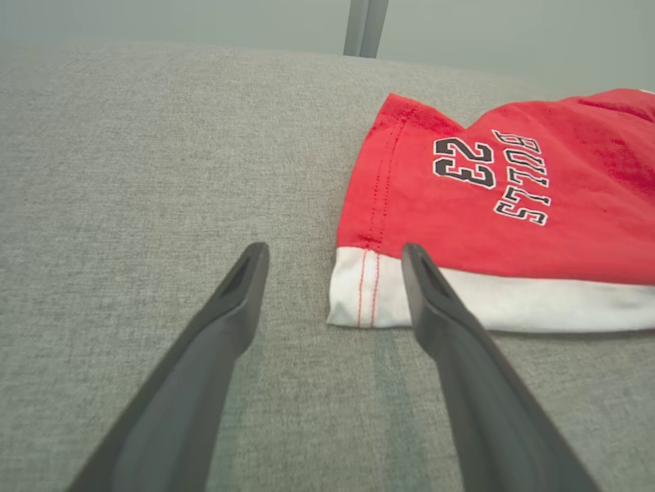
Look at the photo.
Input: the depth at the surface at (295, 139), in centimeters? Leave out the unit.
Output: 19.6
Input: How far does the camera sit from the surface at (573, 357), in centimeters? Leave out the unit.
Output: 13.2
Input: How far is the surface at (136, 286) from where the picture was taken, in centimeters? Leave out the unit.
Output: 12.4
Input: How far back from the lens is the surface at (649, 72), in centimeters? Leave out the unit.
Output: 71.5
